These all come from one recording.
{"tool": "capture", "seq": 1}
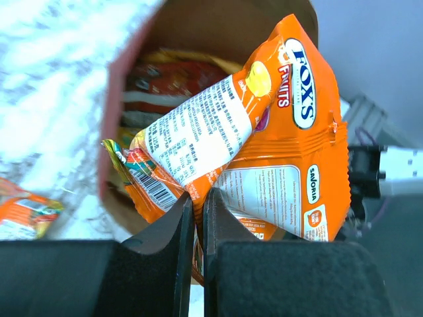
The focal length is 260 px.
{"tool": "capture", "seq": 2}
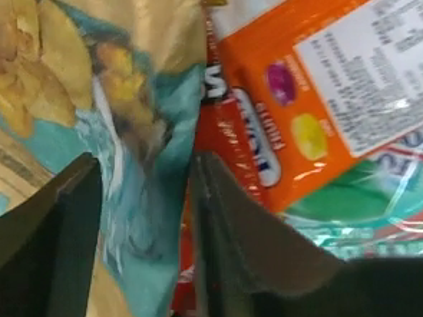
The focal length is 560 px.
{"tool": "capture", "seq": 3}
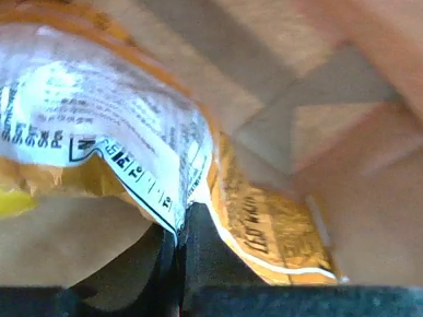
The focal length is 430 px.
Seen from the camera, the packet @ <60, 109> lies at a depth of 111 mm.
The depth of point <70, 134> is 109 mm.
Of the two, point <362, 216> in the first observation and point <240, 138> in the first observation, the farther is point <362, 216> in the first observation.
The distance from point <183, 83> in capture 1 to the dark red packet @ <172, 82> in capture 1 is 16 mm.
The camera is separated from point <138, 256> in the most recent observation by 94 mm.
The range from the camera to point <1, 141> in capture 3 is 107 mm.
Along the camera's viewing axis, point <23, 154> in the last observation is 108 mm out.
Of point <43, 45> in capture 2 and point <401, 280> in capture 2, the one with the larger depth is point <43, 45> in capture 2.
